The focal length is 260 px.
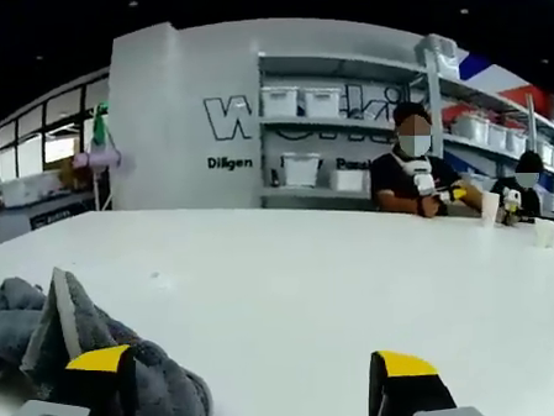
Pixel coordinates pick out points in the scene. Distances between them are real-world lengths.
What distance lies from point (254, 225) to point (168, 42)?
266.0cm

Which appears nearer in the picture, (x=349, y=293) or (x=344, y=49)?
(x=349, y=293)

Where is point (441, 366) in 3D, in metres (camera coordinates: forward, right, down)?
(0.178, 0.162, 0.141)

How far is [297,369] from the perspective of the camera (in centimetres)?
19.4

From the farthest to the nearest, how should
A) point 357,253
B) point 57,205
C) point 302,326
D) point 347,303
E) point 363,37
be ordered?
1. point 363,37
2. point 57,205
3. point 357,253
4. point 347,303
5. point 302,326

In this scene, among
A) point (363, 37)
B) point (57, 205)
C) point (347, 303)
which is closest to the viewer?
point (347, 303)

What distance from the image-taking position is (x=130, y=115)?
7.865ft

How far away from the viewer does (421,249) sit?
519mm

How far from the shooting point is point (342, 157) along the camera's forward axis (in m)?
2.57

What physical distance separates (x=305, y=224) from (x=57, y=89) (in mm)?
4857

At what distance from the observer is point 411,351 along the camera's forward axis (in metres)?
0.21

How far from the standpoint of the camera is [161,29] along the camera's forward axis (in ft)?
7.30

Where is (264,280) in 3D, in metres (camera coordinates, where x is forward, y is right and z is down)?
(0.376, -0.017, 0.107)

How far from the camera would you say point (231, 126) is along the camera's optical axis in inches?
100.50

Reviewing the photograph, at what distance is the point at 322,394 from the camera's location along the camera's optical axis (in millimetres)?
165

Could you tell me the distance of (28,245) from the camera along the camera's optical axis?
1.611 ft

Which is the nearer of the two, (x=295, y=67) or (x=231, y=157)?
(x=295, y=67)

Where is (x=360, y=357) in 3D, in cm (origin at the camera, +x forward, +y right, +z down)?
(20.7, 8.3, 13.6)

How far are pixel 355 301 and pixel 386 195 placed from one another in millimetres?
950

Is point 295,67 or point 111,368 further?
point 295,67

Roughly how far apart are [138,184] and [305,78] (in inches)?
81.14

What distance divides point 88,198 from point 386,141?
10.508 feet

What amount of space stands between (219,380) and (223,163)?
256.2 cm
